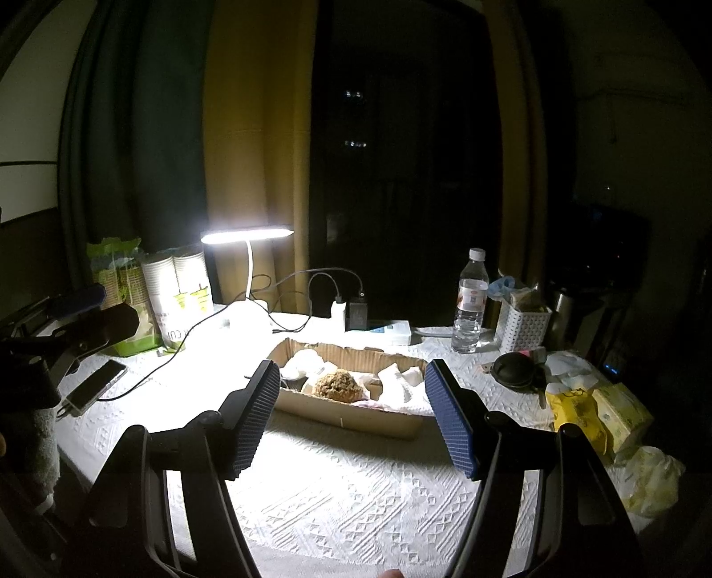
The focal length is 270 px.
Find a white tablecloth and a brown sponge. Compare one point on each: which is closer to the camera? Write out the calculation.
White tablecloth: pixel (356, 498), depth ≈ 26.7 cm
Brown sponge: pixel (338, 385), depth ≈ 37.1 cm
Compare the depths: 26.7 < 37.1
Closer: white tablecloth
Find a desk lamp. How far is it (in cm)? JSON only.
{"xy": [247, 234], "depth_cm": 42.0}
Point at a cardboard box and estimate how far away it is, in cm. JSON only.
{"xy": [347, 411], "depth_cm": 35.0}
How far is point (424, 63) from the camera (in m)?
0.688
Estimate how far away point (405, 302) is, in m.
0.920
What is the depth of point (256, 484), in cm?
27.3
